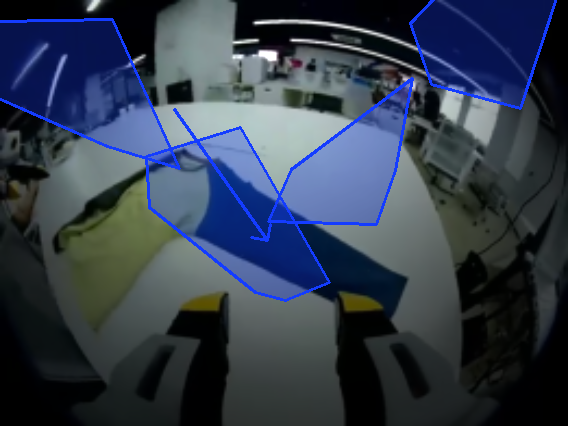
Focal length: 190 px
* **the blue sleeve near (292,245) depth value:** 26.4 cm
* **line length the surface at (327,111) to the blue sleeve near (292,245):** 308.4 cm
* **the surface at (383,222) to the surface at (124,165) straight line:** 71.3 cm
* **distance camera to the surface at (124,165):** 42.5 cm
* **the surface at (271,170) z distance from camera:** 41.4 cm
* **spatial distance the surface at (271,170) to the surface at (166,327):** 36.1 cm
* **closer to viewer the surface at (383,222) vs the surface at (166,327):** The surface at (166,327)
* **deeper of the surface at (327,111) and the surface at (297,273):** The surface at (327,111)
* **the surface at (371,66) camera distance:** 405.0 cm
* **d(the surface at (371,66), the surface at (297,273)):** 667.1 cm
